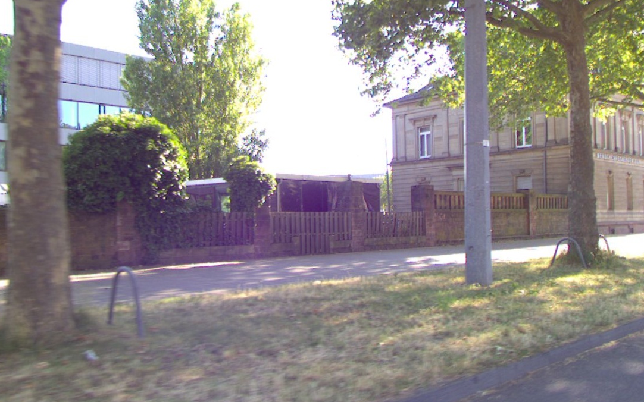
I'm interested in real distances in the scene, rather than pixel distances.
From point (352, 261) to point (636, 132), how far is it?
35.0 meters

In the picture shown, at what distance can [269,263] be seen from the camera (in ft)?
54.2

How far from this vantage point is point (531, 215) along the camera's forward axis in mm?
32181

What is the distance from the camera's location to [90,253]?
14.8 m

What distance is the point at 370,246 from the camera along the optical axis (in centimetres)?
2272

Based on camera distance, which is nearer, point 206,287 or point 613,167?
point 206,287

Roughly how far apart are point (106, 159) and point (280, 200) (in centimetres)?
757

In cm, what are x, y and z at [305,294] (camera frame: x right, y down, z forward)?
(-28, 147, 974)

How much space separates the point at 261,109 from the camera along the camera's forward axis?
3333 cm

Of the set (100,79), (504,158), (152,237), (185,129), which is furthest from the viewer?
(100,79)

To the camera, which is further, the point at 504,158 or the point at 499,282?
the point at 504,158

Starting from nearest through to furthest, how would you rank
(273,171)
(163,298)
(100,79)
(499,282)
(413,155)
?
1. (163,298)
2. (499,282)
3. (273,171)
4. (413,155)
5. (100,79)

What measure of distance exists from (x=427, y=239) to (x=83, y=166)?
1508 centimetres

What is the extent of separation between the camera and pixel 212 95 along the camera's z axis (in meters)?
32.5

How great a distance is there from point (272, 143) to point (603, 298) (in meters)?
24.2

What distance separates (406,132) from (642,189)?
16811 millimetres

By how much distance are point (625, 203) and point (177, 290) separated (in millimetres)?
38509

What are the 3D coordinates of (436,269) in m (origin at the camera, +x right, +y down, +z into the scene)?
(2.73, 1.61, 14.67)

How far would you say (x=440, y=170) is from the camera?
42.3 metres

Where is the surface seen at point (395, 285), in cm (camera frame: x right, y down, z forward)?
(135, 152, 1122)

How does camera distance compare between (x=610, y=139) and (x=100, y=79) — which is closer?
(x=610, y=139)

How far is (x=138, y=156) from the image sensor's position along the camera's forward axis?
15656 mm

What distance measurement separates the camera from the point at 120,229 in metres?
15.4
